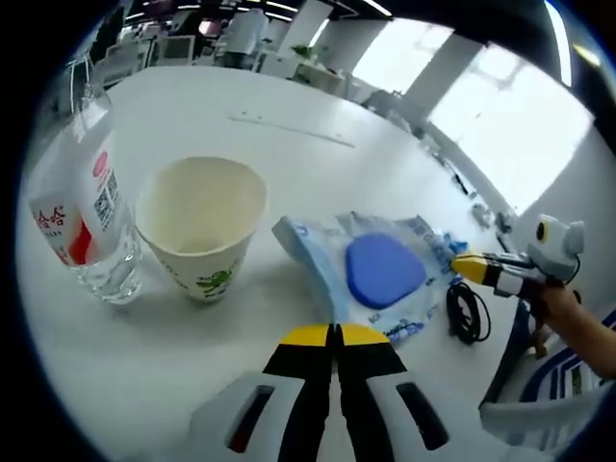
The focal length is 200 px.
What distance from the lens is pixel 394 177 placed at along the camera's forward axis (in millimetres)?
444

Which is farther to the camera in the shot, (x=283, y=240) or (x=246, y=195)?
(x=283, y=240)

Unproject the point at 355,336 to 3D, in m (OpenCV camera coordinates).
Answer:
(0.014, 0.050, 0.093)

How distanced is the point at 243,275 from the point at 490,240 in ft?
2.958

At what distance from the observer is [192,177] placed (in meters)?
0.098

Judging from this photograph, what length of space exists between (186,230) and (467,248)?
426 mm

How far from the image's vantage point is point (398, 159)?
571 mm

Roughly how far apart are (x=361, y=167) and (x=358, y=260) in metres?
0.272

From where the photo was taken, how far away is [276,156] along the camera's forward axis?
0.915 ft

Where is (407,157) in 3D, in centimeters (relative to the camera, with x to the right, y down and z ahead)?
(28.8, -28.6, 65.5)

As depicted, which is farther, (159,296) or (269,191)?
(269,191)

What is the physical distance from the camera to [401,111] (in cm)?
199.2

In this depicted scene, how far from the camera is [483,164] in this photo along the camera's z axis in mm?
1724

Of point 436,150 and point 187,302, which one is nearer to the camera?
point 187,302

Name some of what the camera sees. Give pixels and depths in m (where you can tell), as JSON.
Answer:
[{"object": "black cable", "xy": [467, 313]}, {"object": "paper cup", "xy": [202, 226], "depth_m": 0.129}, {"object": "clear water bottle", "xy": [82, 212]}, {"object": "white table", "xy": [289, 125], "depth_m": 0.368}]

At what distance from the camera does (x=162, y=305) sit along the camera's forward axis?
10.6 centimetres

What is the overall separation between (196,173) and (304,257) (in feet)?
0.294

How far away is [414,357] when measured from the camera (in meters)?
0.175
